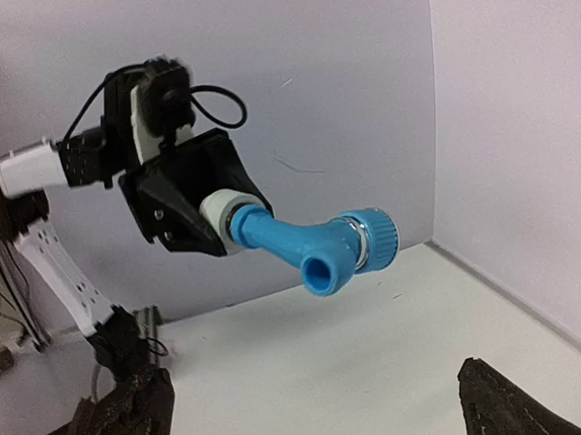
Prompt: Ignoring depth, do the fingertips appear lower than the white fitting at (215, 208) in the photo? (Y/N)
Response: Y

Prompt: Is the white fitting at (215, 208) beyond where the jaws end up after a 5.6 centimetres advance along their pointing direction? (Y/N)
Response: Y

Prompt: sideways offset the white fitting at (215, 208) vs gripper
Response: left: 63 millimetres

